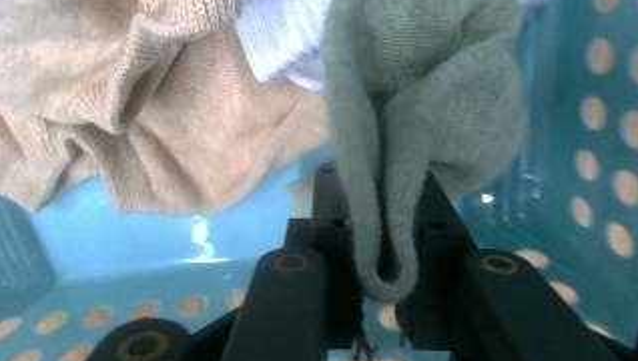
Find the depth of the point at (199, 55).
118 mm.
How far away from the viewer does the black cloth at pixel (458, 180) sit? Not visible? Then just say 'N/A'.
N/A
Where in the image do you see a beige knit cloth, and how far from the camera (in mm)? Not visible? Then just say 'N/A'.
(85, 105), 105 mm
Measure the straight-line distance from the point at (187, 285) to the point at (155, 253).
17 mm.
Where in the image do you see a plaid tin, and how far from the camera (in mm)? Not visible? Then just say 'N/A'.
N/A
